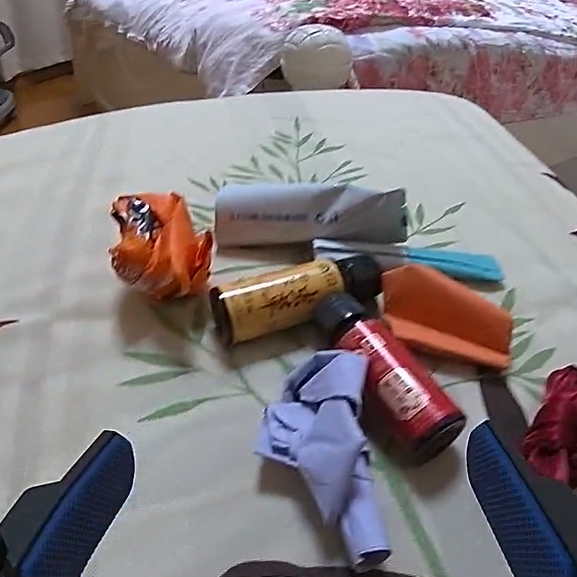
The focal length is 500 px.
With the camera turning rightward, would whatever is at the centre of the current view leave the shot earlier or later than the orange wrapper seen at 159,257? later
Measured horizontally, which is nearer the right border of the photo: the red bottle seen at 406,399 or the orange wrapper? the red bottle
